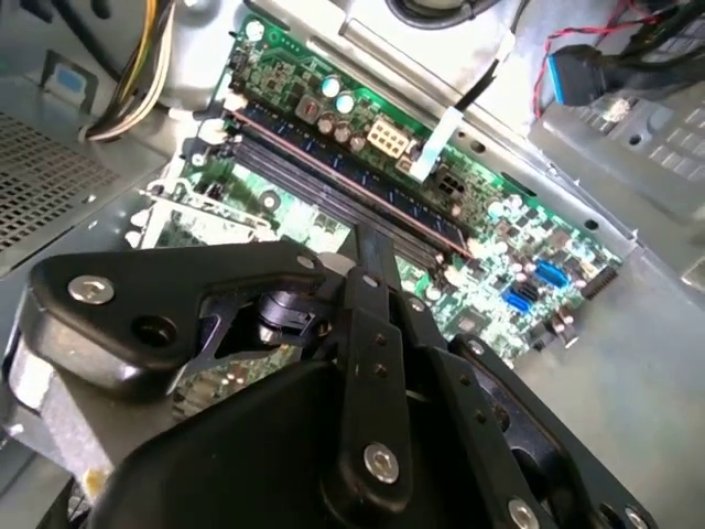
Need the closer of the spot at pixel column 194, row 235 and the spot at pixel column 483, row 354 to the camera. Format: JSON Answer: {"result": "spot at pixel column 483, row 354"}
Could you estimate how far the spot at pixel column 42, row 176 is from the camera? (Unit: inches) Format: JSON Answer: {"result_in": 7.1}
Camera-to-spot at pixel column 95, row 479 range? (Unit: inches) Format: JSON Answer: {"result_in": 2.4}
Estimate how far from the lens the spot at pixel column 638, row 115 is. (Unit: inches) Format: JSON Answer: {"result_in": 6.0}
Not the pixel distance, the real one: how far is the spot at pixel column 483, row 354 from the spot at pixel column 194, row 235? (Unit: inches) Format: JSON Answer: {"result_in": 7.7}
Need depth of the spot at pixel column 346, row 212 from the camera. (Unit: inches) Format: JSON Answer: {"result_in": 9.5}
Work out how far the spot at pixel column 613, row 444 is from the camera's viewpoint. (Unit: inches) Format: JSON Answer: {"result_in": 8.2}
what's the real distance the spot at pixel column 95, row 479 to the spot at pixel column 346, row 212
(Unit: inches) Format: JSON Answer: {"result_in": 7.6}
